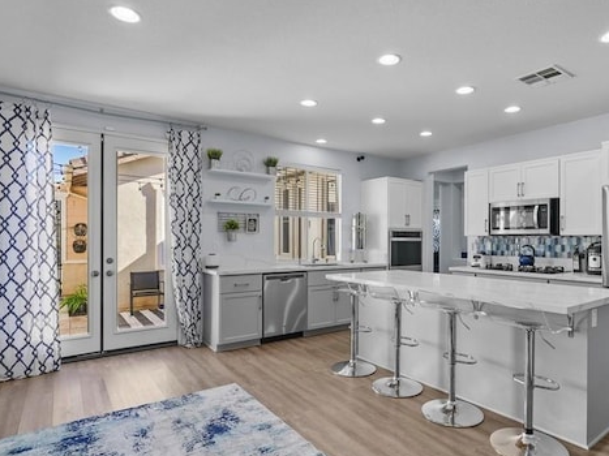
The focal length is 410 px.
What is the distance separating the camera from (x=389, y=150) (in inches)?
254

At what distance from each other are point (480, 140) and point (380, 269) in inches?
93.3

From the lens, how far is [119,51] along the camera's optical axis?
3270 millimetres

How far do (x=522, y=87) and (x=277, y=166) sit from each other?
329 centimetres

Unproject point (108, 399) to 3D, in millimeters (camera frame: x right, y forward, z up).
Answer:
(-1546, 3404, -1379)

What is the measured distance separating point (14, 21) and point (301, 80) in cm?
200

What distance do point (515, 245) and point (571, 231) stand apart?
975 millimetres

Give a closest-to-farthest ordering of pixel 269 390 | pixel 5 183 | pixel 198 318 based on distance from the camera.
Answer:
1. pixel 269 390
2. pixel 5 183
3. pixel 198 318

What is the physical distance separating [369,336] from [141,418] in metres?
2.13

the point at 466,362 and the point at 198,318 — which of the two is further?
the point at 198,318

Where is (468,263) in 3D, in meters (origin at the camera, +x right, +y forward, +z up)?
(2.38, 5.63, -0.52)

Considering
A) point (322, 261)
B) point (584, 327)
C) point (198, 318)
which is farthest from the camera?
point (322, 261)

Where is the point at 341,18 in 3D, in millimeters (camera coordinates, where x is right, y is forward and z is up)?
(244, 2631, 1331)

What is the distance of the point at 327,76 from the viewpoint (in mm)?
3569

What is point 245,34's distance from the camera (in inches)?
115

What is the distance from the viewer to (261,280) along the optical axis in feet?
16.4

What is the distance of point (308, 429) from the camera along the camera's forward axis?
2711mm

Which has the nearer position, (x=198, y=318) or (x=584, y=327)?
(x=584, y=327)

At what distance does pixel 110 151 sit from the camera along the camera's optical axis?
4.74 m

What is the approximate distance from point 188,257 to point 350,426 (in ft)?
9.76

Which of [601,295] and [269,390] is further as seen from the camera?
[269,390]

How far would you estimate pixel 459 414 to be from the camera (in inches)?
109

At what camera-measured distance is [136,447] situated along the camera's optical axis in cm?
258
